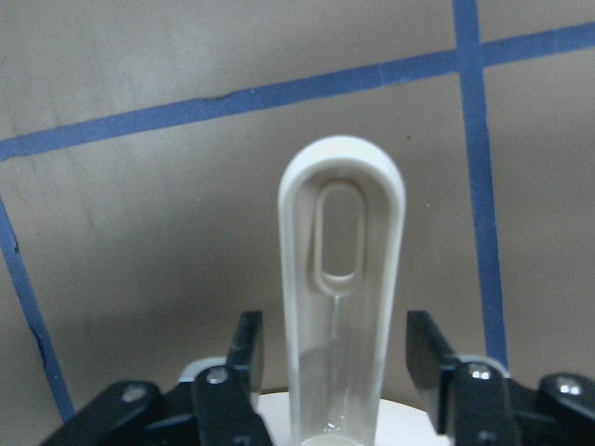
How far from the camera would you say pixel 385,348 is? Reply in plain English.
The camera sees pixel 385,348 at a depth of 8.5 inches.
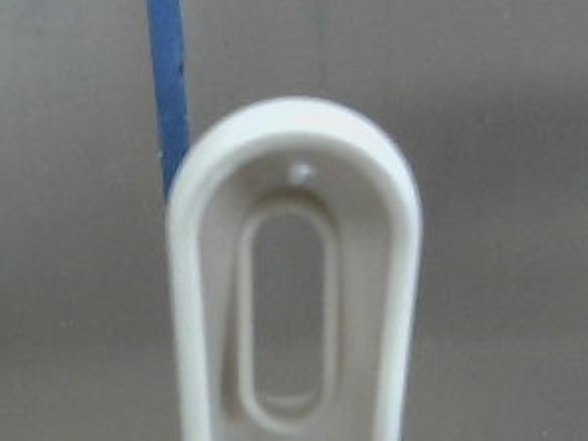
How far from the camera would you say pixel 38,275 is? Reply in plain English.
The camera sees pixel 38,275 at a depth of 12.6 inches.
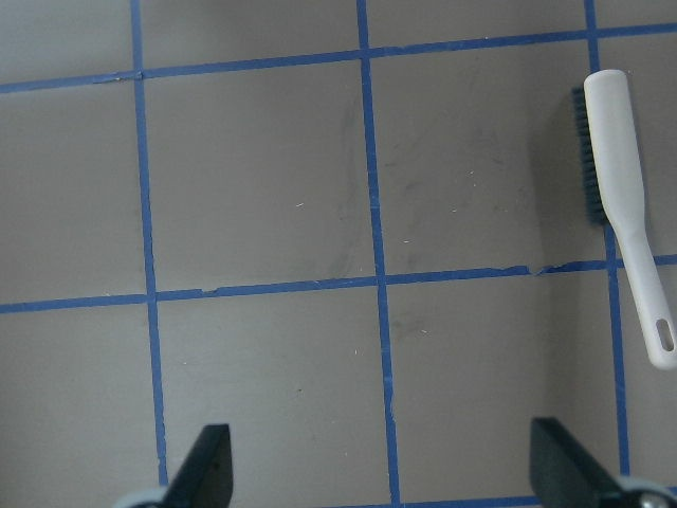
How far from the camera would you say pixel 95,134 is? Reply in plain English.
The camera sees pixel 95,134 at a depth of 20.7 inches.
